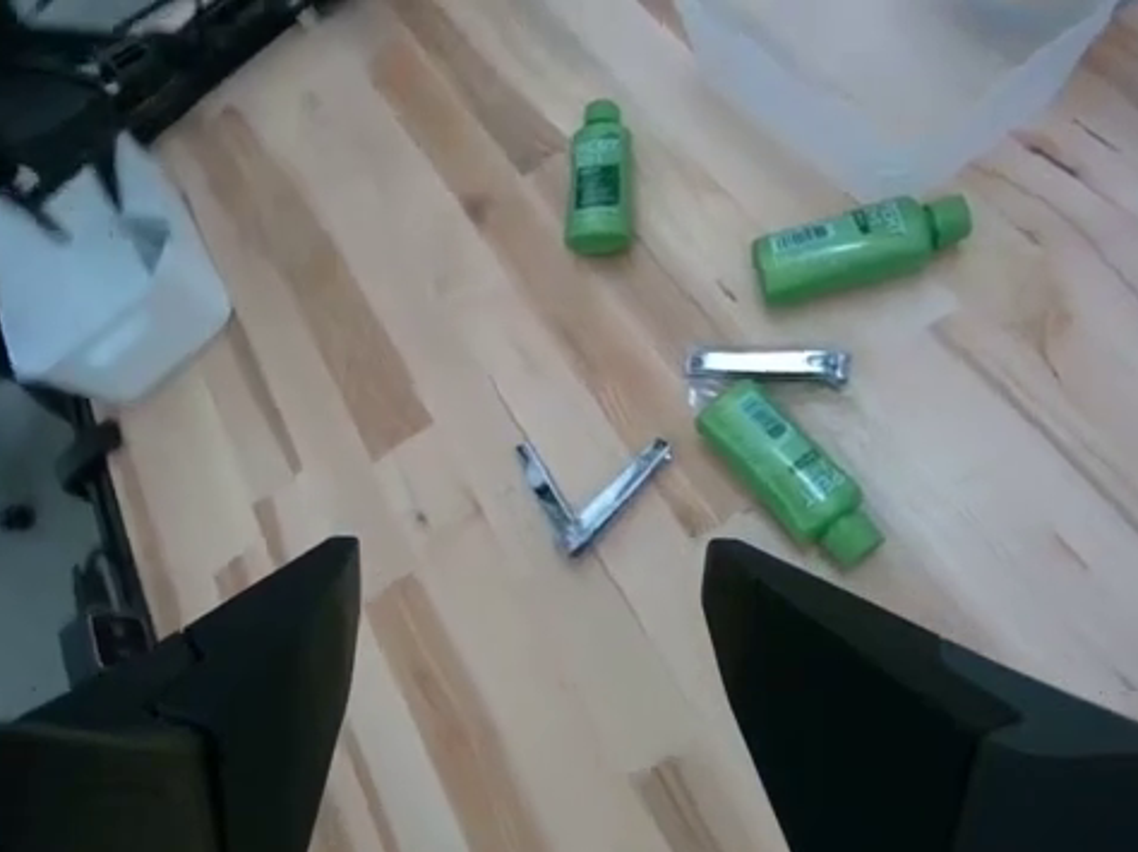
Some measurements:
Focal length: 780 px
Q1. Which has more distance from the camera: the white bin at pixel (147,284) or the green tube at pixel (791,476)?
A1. The white bin

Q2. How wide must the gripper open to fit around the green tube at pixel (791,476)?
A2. 3.5 centimetres

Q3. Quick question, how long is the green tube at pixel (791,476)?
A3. 10.0 centimetres

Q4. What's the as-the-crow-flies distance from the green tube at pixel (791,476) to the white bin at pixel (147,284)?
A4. 40.5 centimetres

